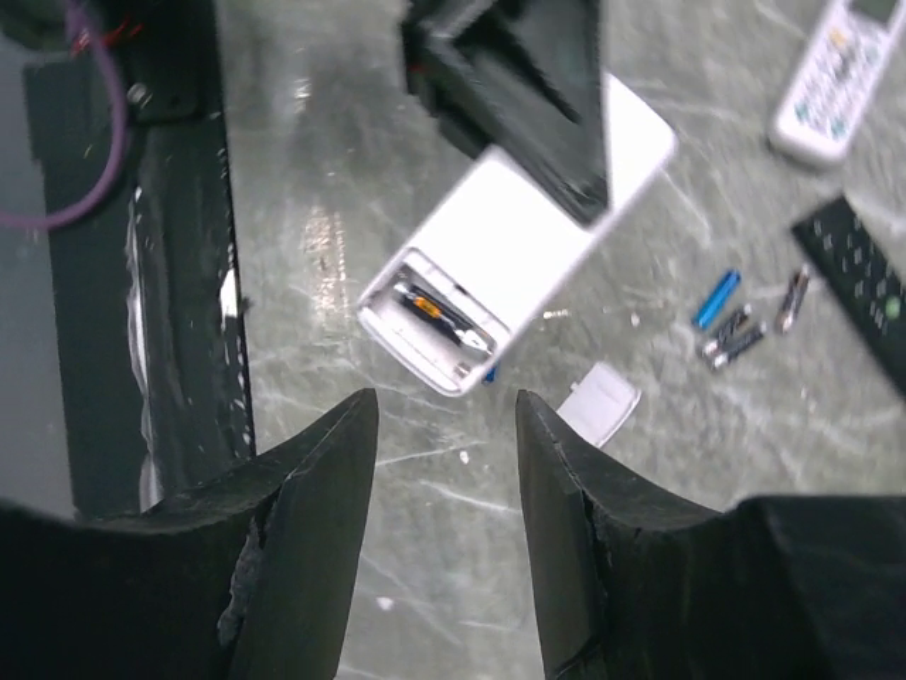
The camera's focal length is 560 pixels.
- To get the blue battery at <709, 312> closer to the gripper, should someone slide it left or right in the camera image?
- left
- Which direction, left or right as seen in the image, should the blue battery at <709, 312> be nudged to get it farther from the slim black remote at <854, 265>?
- left
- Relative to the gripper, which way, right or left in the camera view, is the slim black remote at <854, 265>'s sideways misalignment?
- right
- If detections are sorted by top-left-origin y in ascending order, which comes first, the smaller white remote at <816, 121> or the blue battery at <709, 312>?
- the smaller white remote
